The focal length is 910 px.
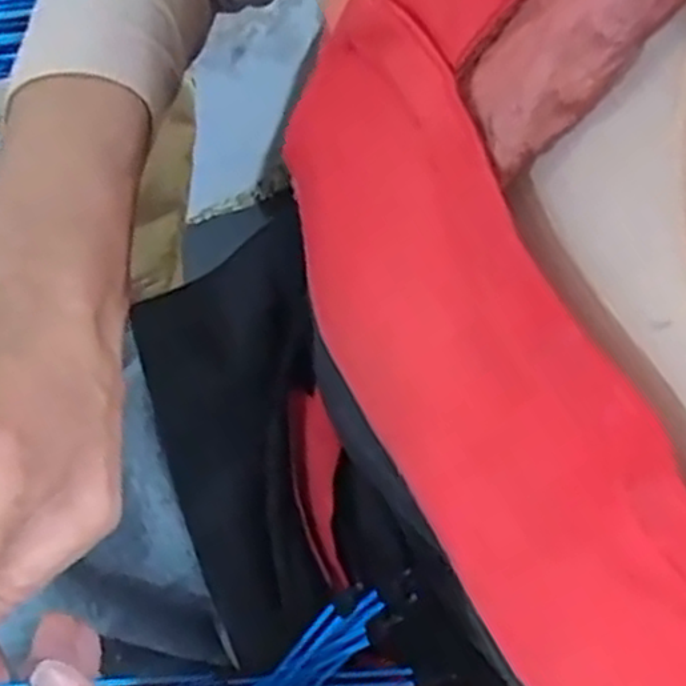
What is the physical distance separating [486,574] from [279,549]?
0.559 ft

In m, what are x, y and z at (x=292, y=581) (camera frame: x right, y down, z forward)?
(-0.024, 0.107, 0.397)

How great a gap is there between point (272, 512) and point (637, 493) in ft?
0.767

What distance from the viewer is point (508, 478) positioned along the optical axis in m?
0.235

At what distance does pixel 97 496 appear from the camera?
0.236 metres

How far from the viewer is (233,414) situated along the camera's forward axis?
1.396 ft

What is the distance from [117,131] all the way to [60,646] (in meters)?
0.177

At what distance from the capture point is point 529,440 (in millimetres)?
226

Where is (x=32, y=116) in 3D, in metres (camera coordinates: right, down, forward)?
(-0.106, -0.076, 0.306)

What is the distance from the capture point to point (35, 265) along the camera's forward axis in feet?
0.864

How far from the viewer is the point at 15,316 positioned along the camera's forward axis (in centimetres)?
24.9

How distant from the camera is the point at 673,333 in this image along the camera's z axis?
0.213m

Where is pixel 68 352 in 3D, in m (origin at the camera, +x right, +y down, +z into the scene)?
(-0.077, 0.003, 0.247)

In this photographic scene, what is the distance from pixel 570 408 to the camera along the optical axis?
0.213m

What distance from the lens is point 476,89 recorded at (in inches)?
8.87
